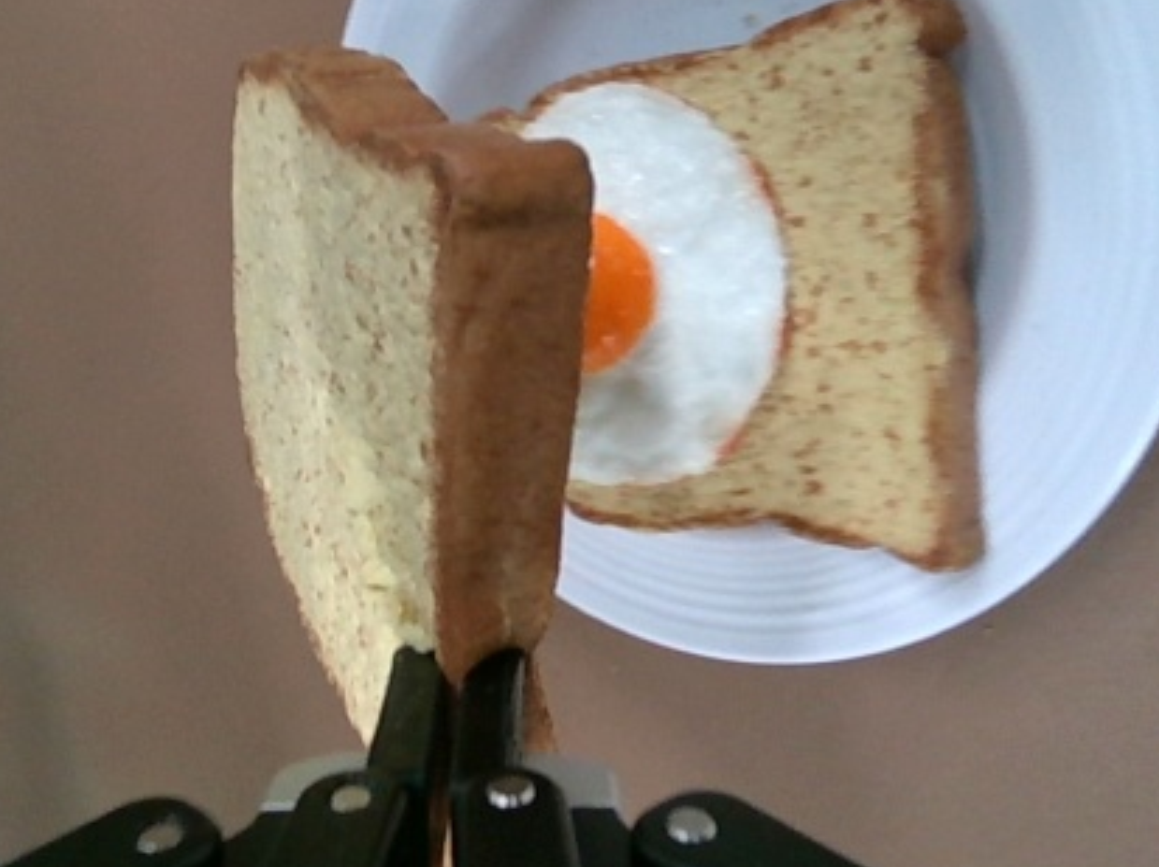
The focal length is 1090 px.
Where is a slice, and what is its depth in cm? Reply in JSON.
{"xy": [408, 245], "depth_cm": 13.8}
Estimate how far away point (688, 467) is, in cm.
24.1
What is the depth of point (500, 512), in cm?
14.0
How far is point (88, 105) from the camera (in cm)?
44.7
